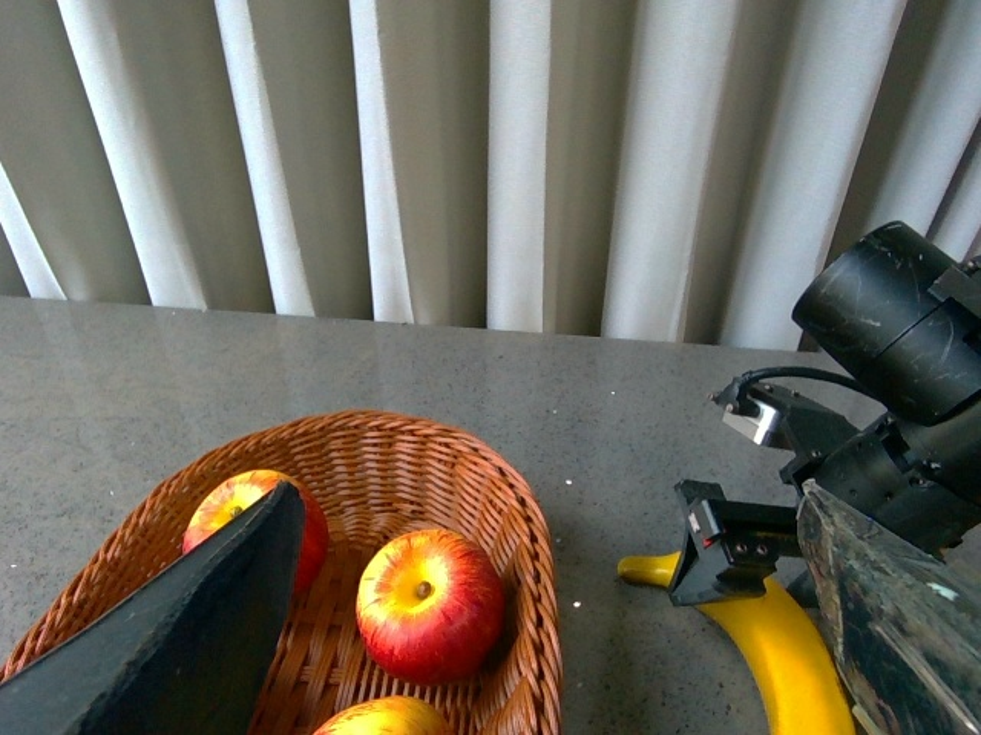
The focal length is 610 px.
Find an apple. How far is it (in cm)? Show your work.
Position in the image: (431, 590)
Edges: (430, 530), (430, 683)
Size in the image = 683 - 530 = 153 px
Real size ≈ 6.8 cm
Depth = focal length × real size / size in the image = 610 × 6.8 / 153 = 27.1 cm
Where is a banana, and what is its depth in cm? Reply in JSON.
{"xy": [782, 646], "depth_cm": 30.3}
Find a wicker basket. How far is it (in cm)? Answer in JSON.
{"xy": [387, 475], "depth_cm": 41.1}
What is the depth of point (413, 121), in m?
0.560
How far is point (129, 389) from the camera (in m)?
0.575
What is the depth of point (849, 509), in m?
0.090
